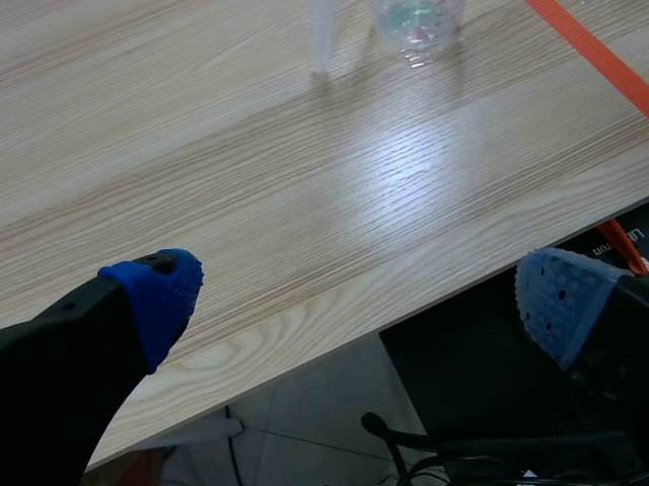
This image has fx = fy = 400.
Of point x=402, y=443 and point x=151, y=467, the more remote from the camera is point x=151, y=467.
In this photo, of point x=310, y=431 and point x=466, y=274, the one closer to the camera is point x=466, y=274.
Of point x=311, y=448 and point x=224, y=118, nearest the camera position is point x=224, y=118.
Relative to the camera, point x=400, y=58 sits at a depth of 12.7 inches.
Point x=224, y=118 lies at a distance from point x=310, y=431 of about 30.1 inches.
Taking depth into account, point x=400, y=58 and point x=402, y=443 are 15.3 inches apart.
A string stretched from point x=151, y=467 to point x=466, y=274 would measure 34.9 inches.
